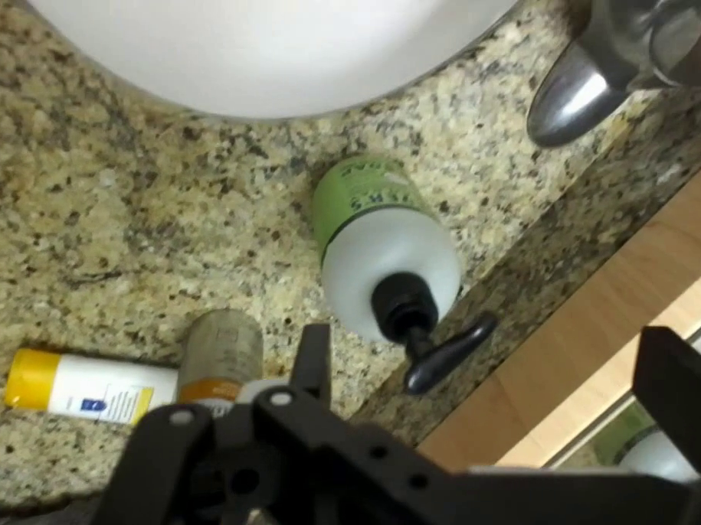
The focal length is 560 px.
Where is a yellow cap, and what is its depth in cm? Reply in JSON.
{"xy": [33, 364], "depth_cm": 35.4}
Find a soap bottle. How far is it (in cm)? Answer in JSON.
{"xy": [391, 265], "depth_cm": 24.4}
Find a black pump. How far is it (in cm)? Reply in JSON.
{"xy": [404, 307], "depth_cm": 23.2}
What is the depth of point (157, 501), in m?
0.09
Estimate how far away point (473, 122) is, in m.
0.35
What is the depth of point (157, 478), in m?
0.09
